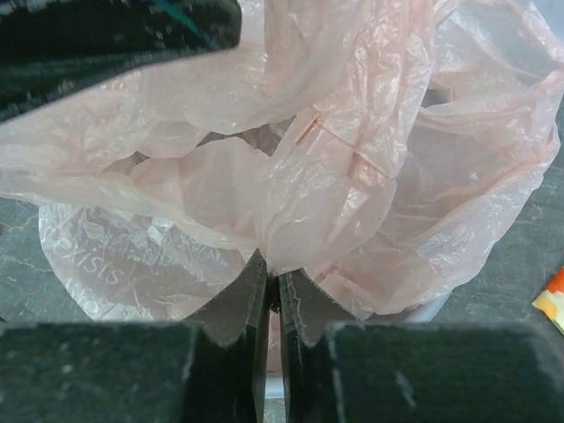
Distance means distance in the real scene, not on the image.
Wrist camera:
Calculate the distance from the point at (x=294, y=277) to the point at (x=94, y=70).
7.6 centimeters
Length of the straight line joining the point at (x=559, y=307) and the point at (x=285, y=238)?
42.5 centimeters
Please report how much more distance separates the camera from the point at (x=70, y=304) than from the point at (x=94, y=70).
38.3 centimeters
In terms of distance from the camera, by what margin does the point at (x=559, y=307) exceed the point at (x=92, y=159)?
23.9 centimeters
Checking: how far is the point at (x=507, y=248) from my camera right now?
45.9 centimeters
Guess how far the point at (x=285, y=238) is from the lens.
11.5 centimeters
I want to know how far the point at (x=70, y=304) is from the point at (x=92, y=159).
38.8 centimeters
